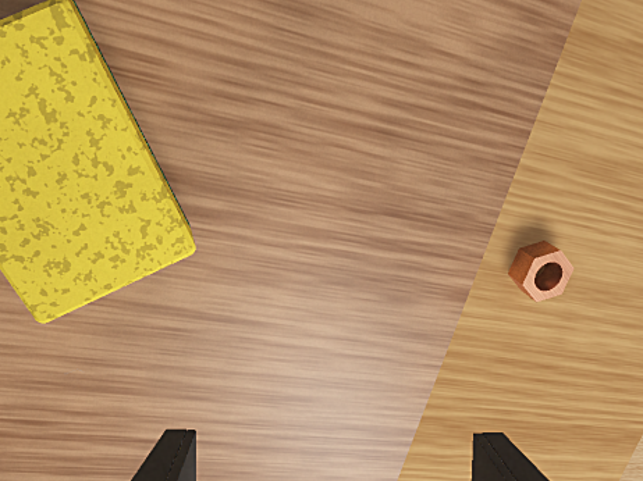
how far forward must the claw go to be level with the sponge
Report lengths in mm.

Around 79 millimeters.

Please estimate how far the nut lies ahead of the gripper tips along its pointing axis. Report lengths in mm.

Around 178 millimeters.

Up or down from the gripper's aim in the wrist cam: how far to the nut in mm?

Up: 12 millimeters.

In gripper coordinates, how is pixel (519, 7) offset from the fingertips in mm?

Right: 90 millimeters, up: 139 millimeters, forward: 137 millimeters.

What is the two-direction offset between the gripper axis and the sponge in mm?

Left: 97 millimeters, up: 72 millimeters.

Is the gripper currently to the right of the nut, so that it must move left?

No.

